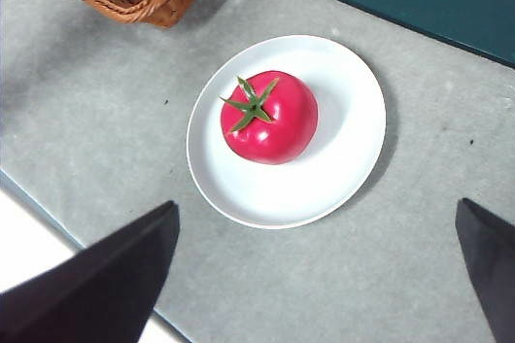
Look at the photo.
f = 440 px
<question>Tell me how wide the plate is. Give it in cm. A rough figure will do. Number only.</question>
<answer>18</answer>
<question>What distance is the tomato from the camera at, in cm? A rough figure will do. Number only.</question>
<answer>35</answer>
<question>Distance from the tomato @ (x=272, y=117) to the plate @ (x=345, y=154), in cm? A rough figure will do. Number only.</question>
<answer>8</answer>
